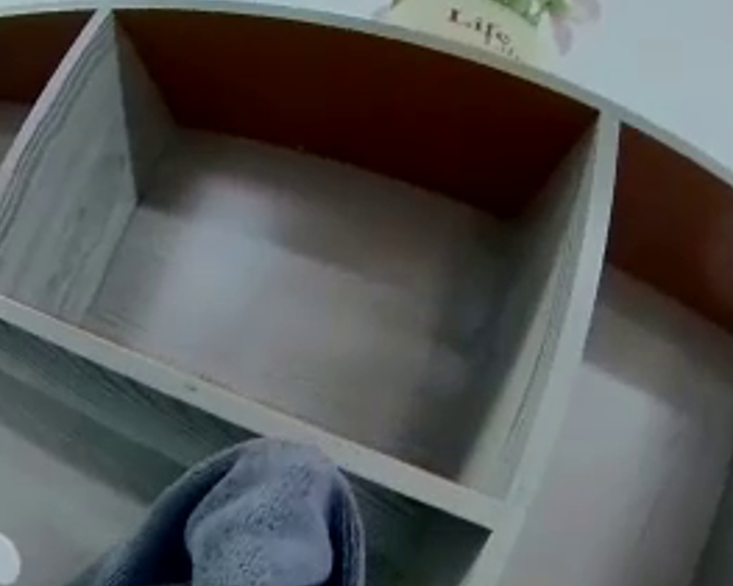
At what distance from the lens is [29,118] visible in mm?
204

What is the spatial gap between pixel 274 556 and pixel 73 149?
0.940 feet

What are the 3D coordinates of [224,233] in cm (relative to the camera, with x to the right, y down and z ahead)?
(-11.2, -5.1, 33.2)

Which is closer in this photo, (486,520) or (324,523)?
(324,523)

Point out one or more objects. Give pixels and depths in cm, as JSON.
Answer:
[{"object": "cloth", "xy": [255, 548], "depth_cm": 8.2}]

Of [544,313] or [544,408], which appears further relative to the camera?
[544,313]

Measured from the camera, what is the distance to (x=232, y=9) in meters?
0.230

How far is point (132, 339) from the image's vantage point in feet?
0.983

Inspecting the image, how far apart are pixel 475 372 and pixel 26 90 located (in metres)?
0.496

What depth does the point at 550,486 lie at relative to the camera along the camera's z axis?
289 millimetres

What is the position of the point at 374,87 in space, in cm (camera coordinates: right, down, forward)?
(0.9, -12.8, 26.7)

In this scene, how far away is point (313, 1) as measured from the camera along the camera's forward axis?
0.412m

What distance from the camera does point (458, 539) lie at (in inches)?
7.23

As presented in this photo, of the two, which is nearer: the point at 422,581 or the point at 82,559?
the point at 422,581

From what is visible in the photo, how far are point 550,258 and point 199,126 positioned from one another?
0.300 m

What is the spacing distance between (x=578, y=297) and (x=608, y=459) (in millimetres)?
183

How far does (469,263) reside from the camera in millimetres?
339

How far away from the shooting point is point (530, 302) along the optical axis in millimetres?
241
